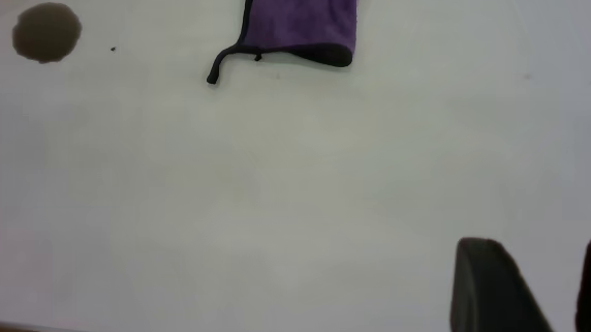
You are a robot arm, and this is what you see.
**Question:** The stain width, in cm? Digits only.
**Answer:** 6.0

**Question:** distance from camera to the rag, in cm? Digits only.
**Answer:** 57.7

**Question:** distance from camera to the stain, in cm? Digits only.
**Answer:** 57.3

**Question:** How far from the rag seen at (304, 10) is the stain seen at (47, 31), in cm? Digits only.
**Answer:** 23.4

